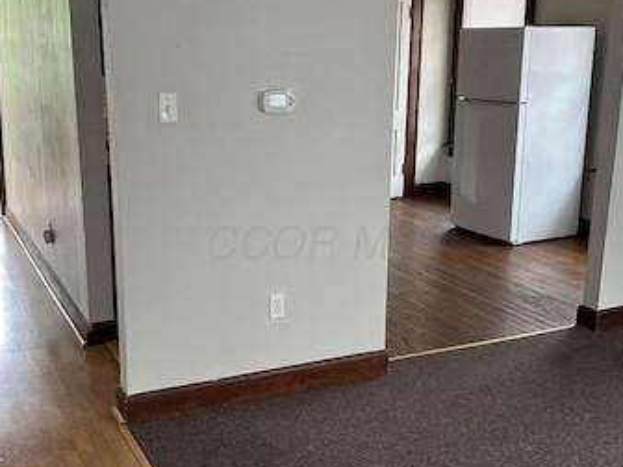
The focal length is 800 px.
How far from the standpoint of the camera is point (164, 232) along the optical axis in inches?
125

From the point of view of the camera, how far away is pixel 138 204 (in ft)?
10.1

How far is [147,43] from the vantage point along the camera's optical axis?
2.98m

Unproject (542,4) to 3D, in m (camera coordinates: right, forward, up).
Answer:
(1.92, 6.65, 1.90)

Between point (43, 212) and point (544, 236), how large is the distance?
3.73 m

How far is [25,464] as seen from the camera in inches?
116

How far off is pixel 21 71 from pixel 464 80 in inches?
132

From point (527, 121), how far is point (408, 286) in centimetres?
174

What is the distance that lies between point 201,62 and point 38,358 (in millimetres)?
1777

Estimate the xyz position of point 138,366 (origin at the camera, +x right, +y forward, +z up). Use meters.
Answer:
(-0.70, 3.24, -0.53)

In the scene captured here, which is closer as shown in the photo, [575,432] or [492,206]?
[575,432]

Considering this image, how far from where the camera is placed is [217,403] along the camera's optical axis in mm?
3416

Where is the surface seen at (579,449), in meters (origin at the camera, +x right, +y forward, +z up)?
(1.04, 3.08, -0.84)

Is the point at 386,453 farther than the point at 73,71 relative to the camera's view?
No

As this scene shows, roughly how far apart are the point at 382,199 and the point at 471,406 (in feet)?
3.23

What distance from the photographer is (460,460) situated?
299cm

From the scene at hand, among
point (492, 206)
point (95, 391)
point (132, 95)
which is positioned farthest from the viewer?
point (492, 206)

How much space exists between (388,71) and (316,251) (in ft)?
2.74

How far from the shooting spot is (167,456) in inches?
118

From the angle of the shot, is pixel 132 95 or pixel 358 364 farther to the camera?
pixel 358 364

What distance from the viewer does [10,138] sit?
21.0 feet

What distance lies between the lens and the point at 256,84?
3207mm

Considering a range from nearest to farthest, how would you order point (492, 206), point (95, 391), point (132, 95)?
point (132, 95)
point (95, 391)
point (492, 206)
